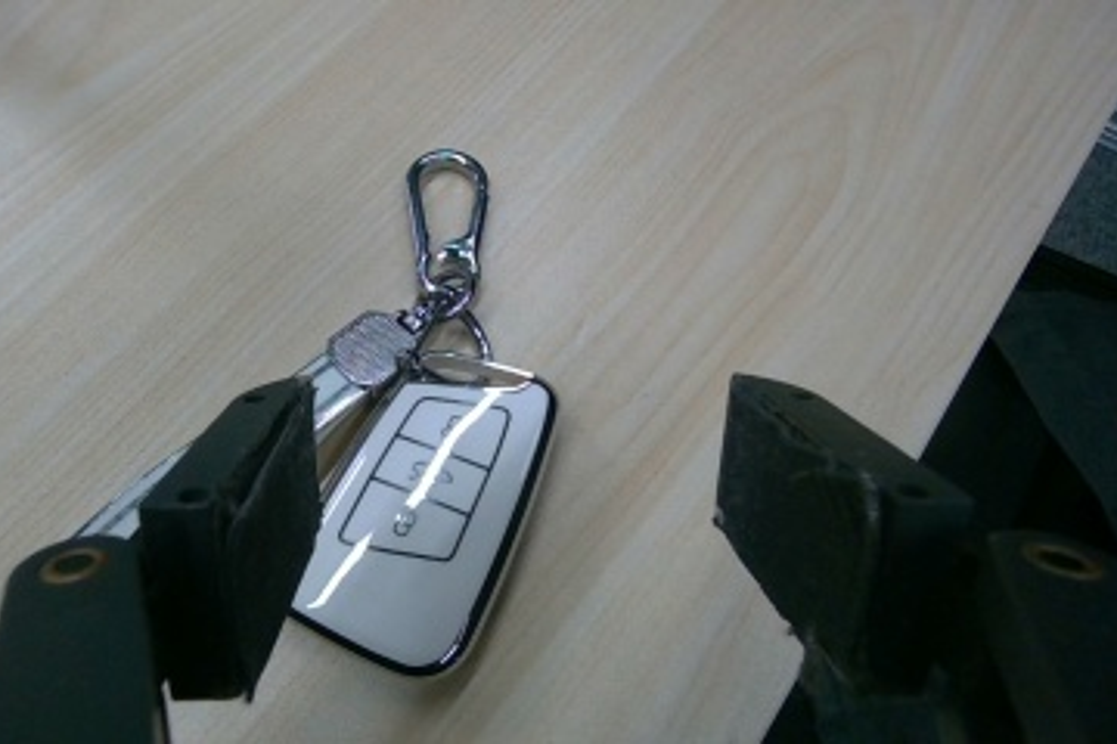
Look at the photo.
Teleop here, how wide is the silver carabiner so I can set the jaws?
1.8 cm.
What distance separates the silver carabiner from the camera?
17.1 cm.
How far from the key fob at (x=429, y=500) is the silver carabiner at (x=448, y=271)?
6.2 cm.
